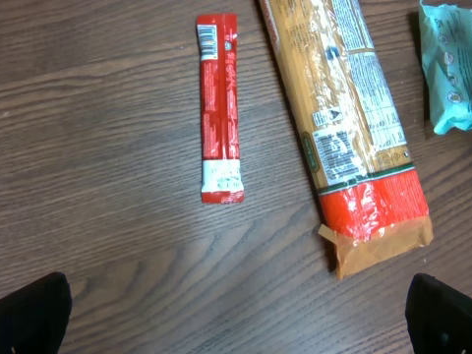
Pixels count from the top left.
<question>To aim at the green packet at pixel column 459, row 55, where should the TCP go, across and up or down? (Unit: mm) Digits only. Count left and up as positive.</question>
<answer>[-195, 47]</answer>
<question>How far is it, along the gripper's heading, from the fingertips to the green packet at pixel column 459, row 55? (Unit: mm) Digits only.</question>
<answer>222</answer>
